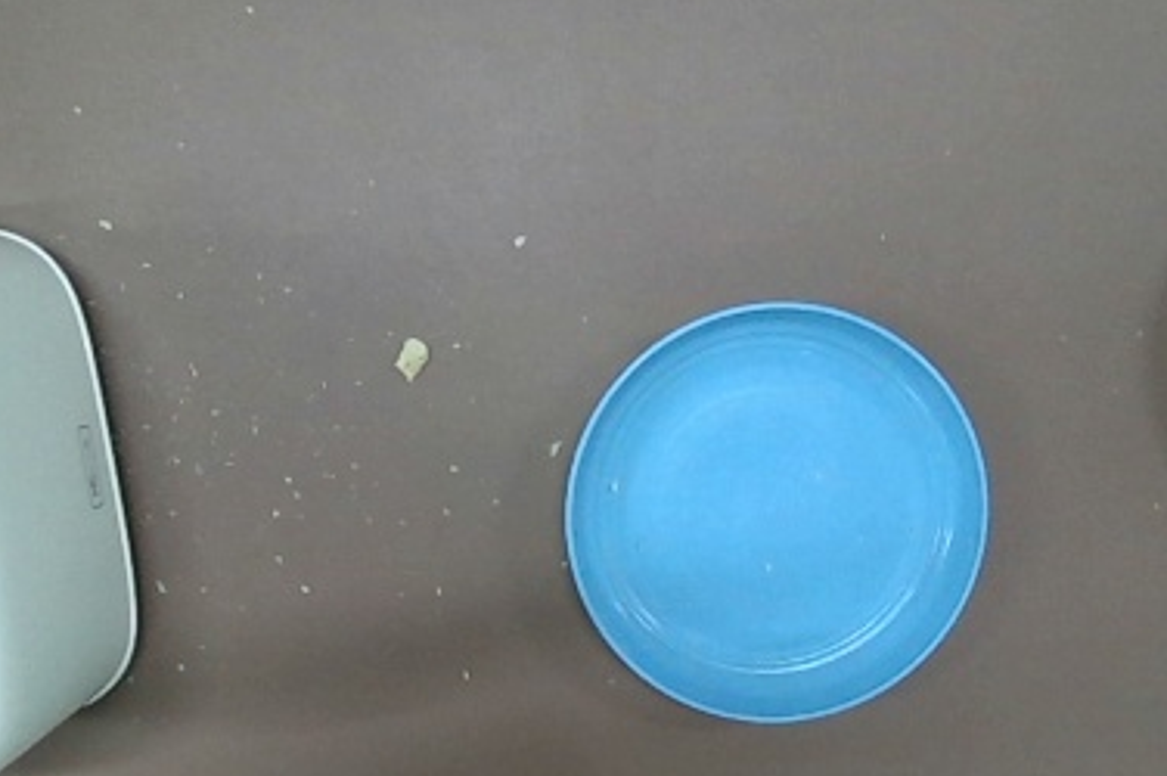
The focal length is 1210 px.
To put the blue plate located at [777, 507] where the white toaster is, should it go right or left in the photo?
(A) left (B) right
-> (A) left
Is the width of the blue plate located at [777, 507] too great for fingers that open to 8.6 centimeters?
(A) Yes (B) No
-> (A) Yes
